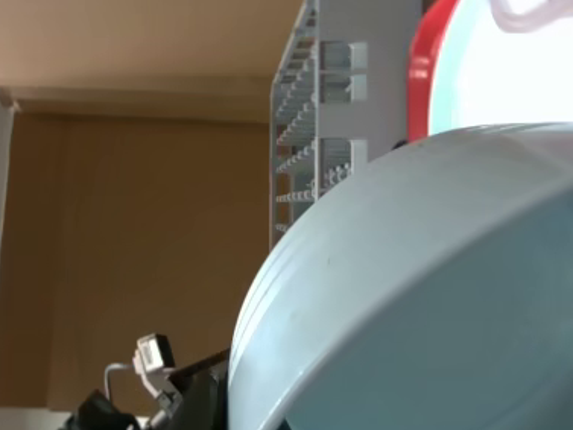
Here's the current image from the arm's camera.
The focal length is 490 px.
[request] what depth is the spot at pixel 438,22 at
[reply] Roughly 0.426 metres.
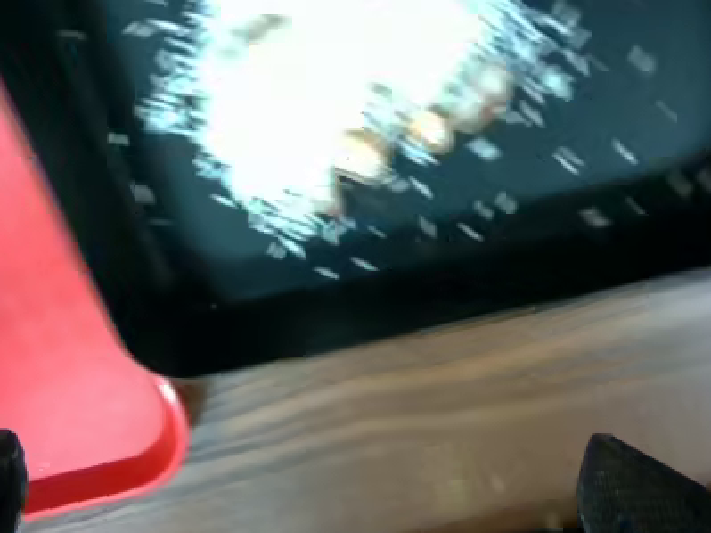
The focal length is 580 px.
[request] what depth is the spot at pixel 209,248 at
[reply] Roughly 0.241 metres.
